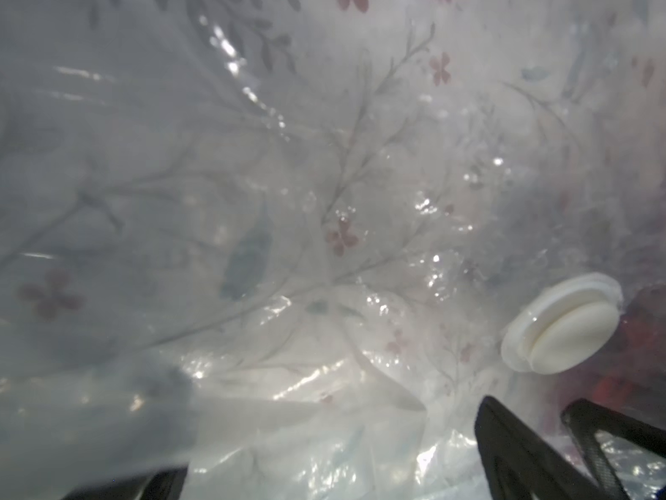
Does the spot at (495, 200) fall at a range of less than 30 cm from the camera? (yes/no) yes
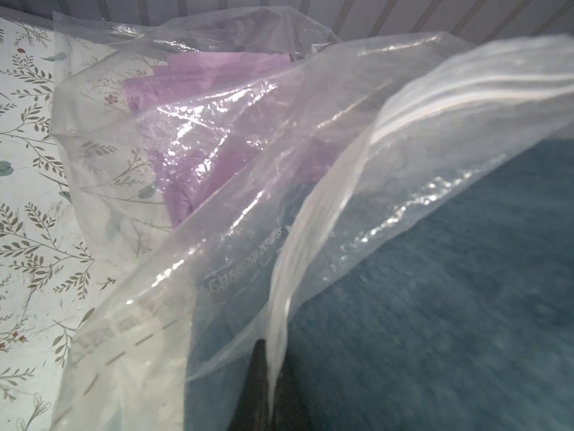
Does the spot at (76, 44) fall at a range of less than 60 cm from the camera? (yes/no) yes
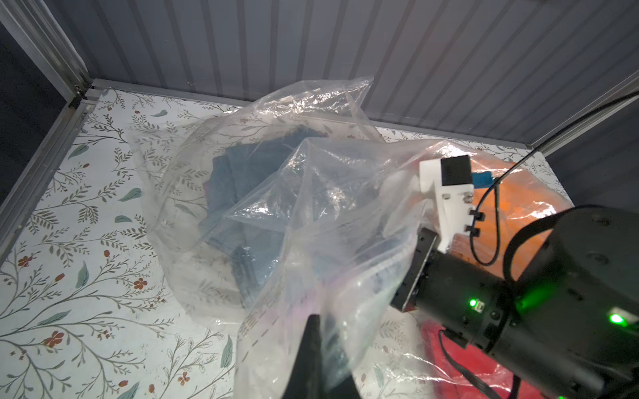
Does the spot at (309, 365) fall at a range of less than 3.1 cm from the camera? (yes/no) no
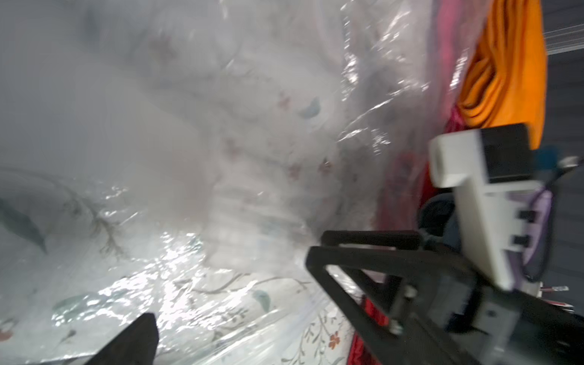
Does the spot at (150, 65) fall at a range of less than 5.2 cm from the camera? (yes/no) no
